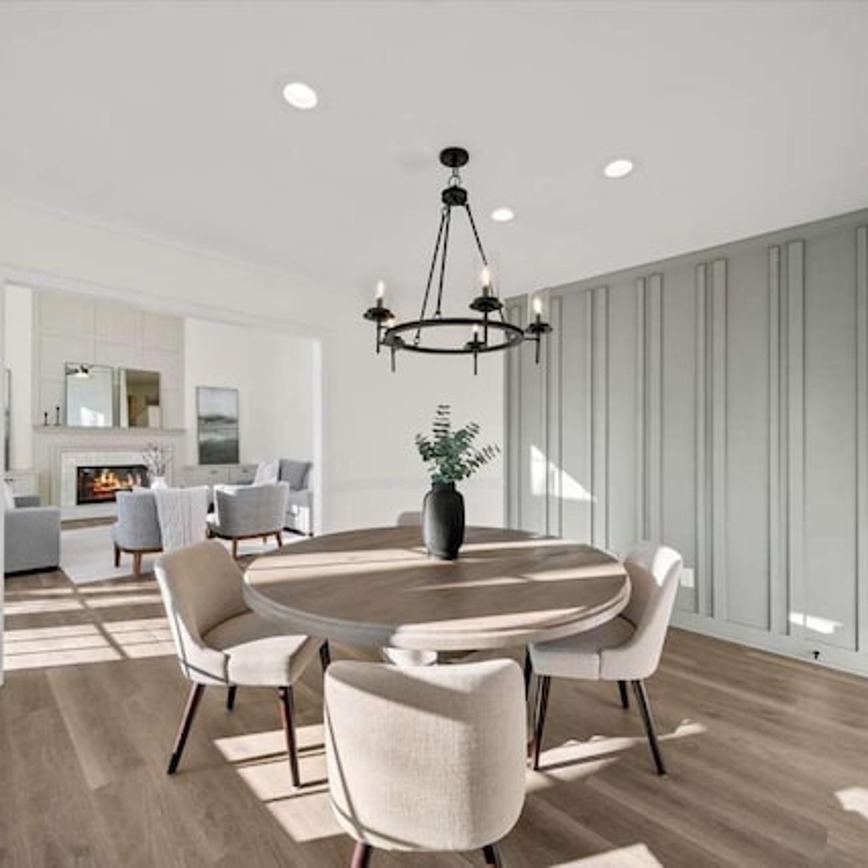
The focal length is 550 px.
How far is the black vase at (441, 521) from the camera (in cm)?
217.4
